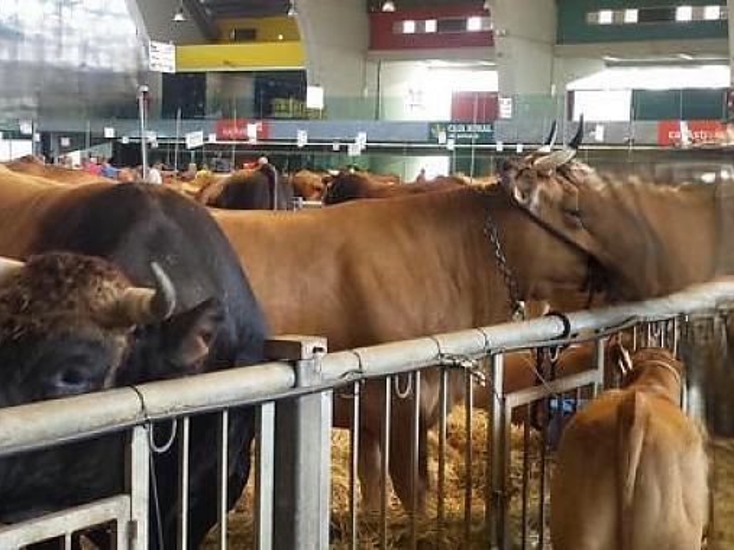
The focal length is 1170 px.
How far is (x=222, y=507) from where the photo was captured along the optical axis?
107 inches

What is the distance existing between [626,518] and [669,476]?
167 mm

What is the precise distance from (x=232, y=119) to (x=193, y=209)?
3186 cm

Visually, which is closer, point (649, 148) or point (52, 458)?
point (649, 148)

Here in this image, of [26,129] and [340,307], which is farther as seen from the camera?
[26,129]

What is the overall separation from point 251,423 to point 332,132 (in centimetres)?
2896

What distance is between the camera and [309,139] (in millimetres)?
30304

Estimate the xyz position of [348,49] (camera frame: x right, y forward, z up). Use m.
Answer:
(-0.60, 37.61, 7.20)

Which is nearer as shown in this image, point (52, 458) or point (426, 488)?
point (52, 458)

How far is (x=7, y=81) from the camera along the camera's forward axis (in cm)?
2654

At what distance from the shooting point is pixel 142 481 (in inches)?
96.3

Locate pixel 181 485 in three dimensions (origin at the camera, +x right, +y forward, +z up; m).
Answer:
(-0.41, 2.60, -0.46)

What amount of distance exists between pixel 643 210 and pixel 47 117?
29000 millimetres

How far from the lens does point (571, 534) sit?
3.23m

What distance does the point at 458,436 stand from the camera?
6240mm

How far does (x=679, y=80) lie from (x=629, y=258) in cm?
3112

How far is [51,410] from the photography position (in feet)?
7.08

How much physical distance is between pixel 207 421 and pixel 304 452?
74 centimetres

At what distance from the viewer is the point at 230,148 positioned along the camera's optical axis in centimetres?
3087

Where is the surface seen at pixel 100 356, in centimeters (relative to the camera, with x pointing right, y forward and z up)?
(-63, 284, -20)

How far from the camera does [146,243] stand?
3.58m

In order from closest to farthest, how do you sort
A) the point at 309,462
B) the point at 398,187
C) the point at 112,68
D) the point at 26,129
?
the point at 309,462 → the point at 398,187 → the point at 26,129 → the point at 112,68

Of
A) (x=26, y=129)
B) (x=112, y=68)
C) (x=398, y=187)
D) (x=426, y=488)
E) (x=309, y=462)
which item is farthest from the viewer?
(x=112, y=68)
